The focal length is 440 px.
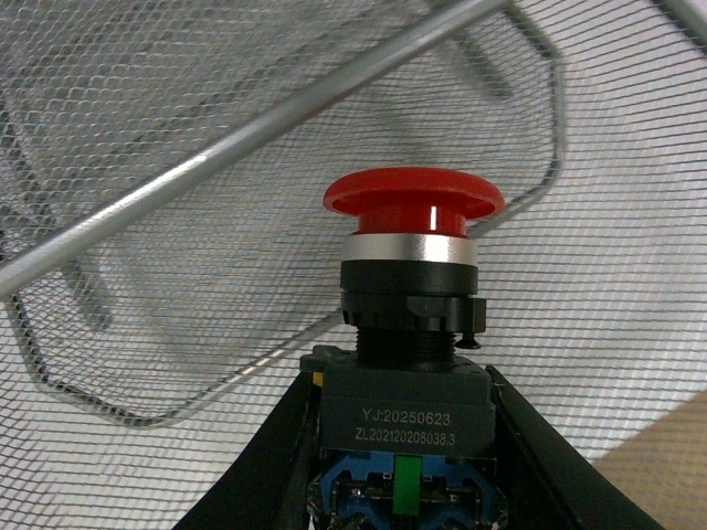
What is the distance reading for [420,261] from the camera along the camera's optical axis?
0.260 feet

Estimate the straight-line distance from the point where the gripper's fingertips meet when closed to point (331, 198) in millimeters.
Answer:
41

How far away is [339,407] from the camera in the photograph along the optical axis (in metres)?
0.08

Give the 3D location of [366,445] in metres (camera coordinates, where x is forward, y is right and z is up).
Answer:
(0.077, 0.002, -0.030)

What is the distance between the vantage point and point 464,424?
0.08 m

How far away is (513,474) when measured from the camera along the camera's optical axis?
3.05 inches

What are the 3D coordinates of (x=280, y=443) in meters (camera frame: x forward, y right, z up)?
(0.073, -0.012, -0.029)

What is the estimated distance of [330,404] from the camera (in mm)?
79

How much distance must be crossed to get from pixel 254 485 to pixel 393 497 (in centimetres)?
2.6

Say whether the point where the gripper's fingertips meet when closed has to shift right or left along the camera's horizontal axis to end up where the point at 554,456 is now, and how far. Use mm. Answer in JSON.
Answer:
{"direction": "right", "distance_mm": 24}

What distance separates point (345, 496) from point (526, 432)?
0.111 ft

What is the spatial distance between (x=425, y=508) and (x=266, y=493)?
0.03 metres

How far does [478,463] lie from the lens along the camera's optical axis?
79 millimetres

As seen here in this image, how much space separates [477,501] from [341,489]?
2.4 cm

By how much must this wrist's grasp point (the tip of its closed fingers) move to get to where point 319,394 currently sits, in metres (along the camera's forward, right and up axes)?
(-0.014, -0.015, -0.003)

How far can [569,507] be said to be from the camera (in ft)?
0.20

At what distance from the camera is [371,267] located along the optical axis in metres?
0.08

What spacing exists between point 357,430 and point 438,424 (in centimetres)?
1.4

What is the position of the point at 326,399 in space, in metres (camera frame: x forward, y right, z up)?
(0.080, -0.005, -0.023)

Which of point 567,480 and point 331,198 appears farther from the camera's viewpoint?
point 331,198

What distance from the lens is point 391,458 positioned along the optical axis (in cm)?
7.9

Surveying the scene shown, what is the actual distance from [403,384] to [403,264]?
0.070ft
